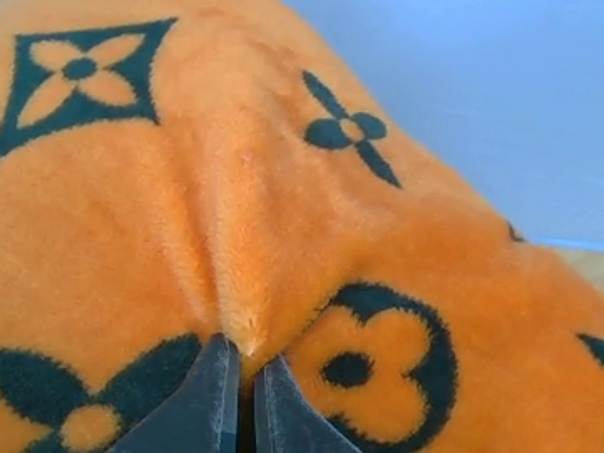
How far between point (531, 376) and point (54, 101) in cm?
13.7

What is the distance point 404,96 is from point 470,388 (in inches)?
15.04

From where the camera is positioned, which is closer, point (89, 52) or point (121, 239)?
point (121, 239)

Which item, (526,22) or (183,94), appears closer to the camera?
(183,94)

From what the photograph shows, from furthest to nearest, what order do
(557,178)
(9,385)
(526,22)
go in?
(557,178) > (526,22) > (9,385)

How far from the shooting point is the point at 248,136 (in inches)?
6.23

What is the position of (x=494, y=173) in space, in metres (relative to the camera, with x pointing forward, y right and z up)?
(0.561, 0.159, 0.044)

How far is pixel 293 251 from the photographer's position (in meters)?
0.144

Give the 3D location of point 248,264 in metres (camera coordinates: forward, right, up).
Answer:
(0.136, -0.011, -0.008)

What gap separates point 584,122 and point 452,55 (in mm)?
123

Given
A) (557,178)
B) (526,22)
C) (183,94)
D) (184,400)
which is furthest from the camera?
(557,178)

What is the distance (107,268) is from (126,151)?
3.3 centimetres

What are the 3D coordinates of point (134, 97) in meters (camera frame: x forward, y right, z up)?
(0.171, -0.044, 0.034)

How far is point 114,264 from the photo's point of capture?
0.142 m

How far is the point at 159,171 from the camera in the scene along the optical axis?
0.512 feet

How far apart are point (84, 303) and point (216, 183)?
0.040 m

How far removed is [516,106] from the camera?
1.659ft

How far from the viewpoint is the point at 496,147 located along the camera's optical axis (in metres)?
0.539

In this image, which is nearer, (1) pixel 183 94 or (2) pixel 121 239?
(2) pixel 121 239

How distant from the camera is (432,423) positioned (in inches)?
5.47

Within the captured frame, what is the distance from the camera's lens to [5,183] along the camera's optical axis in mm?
151

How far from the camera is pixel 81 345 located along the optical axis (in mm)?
130

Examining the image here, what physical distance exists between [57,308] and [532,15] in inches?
15.80
